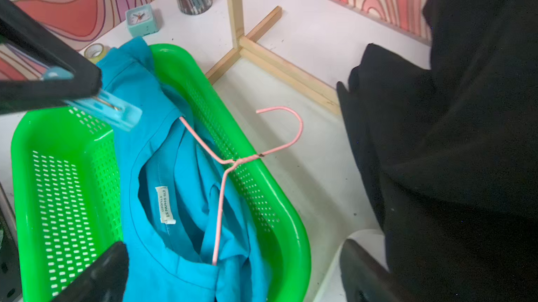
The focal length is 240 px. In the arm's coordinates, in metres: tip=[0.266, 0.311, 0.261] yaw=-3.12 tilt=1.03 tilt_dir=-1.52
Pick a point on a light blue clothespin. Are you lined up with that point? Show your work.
Light blue clothespin: pixel (105, 107)
Going straight down, the gripper lands at: (249, 268)
Error right in the picture ~ -0.085 m
Error up in the picture ~ 0.075 m
Picture right, in the arm's axes = (cos(yaw), sin(yaw)) = (cos(-3.12), sin(-3.12)) = (-1.000, -0.022)
Picture up, in the arm's axes = (-sin(yaw), cos(yaw)) = (0.022, -1.000)
Move = error right * picture right + error up * picture up = -0.085 * (-1.000, -0.022) + 0.075 * (0.022, -1.000) = (0.087, -0.073) m
New position = tip + move = (0.266, 0.311) + (0.087, -0.073) = (0.353, 0.238) m
Distance to move = sqrt(0.087**2 + (-0.073)**2) = 0.114 m
Lined up (within 0.02 m)? 0.114 >= 0.02, so no
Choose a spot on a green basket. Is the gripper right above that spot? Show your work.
Green basket: pixel (66, 169)
Going straight down, the gripper lands at: (249, 268)
Error right in the picture ~ -0.273 m
Error up in the picture ~ 0.120 m
Picture right, in the arm's axes = (cos(yaw), sin(yaw)) = (cos(-3.12), sin(-3.12)) = (-1.000, -0.022)
Picture up, in the arm's axes = (-sin(yaw), cos(yaw)) = (0.022, -1.000)
Move = error right * picture right + error up * picture up = -0.273 * (-1.000, -0.022) + 0.120 * (0.022, -1.000) = (0.276, -0.114) m
New position = tip + move = (0.266, 0.311) + (0.276, -0.114) = (0.542, 0.197) m
Distance to move = sqrt(0.276**2 + (-0.114)**2) = 0.299 m
Lined up (within 0.02 m)? 0.299 >= 0.02, so no
